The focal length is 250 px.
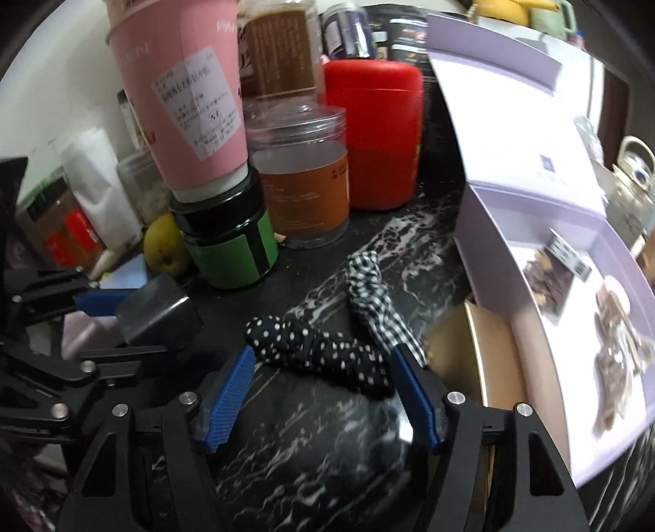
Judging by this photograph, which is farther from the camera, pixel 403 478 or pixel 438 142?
pixel 438 142

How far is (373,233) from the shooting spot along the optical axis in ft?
0.699

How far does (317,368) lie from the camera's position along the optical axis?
0.131 meters

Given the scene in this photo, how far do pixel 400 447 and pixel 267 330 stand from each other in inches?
3.77

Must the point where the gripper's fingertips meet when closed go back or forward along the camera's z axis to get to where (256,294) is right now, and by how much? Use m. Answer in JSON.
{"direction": "forward", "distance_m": 0.047}

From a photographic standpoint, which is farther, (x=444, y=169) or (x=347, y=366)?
(x=444, y=169)

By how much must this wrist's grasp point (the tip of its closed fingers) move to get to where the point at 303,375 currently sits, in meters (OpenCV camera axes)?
(-0.012, 0.017, 0.004)

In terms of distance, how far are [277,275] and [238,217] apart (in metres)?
0.056

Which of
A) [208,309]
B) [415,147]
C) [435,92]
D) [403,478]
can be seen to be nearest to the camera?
[403,478]

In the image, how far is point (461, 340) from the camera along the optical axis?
0.099 meters

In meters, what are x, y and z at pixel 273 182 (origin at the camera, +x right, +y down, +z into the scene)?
(-0.036, -0.072, 0.175)

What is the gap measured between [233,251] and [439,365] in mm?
142

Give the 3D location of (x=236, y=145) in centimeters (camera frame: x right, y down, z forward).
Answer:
(-5.1, -7.9, 12.7)

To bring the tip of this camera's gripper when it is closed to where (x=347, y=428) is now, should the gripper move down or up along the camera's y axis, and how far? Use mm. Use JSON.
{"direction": "down", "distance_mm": 38}

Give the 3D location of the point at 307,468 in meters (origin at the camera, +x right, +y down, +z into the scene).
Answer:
(-0.007, 0.092, 0.097)

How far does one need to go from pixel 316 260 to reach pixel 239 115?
11.9cm

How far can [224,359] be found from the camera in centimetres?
14.2

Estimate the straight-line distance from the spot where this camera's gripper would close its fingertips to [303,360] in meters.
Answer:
0.013

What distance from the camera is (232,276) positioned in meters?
0.173

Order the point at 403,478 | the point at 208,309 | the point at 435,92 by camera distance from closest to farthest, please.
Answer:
the point at 403,478 → the point at 208,309 → the point at 435,92

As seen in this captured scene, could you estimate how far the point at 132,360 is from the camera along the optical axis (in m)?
0.082

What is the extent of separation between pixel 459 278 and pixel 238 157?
17.4cm

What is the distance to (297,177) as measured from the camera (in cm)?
17.3

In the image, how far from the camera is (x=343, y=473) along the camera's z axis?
0.309 feet

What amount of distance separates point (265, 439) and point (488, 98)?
0.356 m

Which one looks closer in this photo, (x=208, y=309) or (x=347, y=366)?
(x=347, y=366)

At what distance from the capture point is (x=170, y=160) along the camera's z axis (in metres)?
0.111
